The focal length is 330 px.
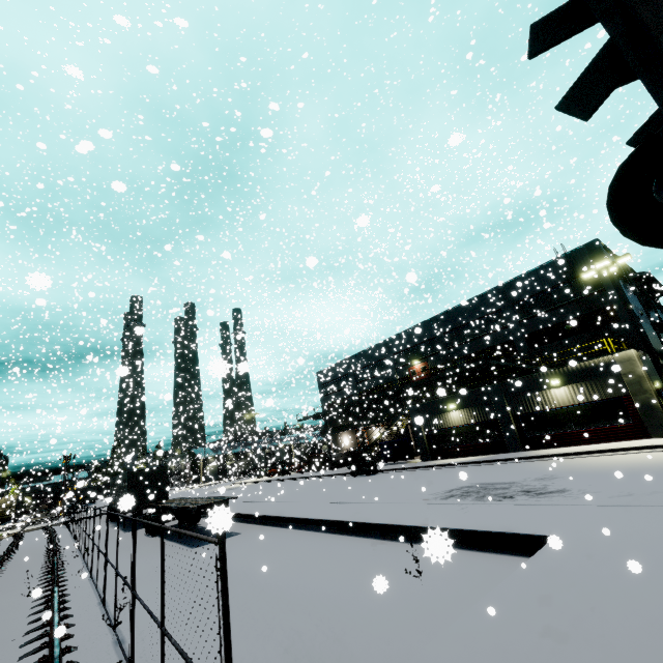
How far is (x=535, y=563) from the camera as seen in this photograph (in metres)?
5.85

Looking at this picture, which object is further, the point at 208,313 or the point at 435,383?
the point at 435,383

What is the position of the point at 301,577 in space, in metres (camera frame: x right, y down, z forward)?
(-0.76, 6.35, 8.55)

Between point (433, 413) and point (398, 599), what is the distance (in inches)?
957

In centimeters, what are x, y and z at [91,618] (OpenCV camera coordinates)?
(-518, 621, 716)

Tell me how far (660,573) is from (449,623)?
10.4 ft

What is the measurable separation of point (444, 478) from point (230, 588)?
575 inches

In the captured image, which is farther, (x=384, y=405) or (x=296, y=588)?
(x=384, y=405)

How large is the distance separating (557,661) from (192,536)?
4.01 meters

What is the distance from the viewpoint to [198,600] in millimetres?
7527

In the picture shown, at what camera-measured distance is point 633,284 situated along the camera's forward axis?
31.6m

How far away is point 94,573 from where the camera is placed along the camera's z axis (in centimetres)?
1140

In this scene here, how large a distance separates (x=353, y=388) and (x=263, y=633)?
43.8 meters

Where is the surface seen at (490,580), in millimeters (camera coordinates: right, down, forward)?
(3142, 4923, 6551)

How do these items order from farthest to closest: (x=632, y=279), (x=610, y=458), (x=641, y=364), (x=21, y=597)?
1. (x=632, y=279)
2. (x=641, y=364)
3. (x=610, y=458)
4. (x=21, y=597)

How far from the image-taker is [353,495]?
19156mm

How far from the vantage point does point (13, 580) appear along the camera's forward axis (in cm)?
1222

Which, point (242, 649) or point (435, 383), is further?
point (435, 383)

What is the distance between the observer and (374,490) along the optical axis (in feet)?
64.5

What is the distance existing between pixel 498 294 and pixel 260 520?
29392 millimetres

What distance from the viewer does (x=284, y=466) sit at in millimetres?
49062

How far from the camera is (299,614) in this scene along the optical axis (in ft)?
21.4

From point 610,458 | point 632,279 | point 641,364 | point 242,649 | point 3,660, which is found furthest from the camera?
point 632,279
